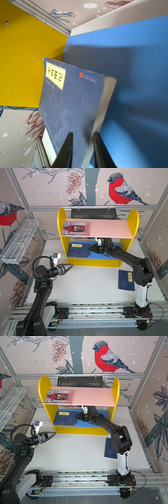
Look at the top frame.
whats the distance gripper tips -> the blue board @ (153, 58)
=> 10.1 cm.
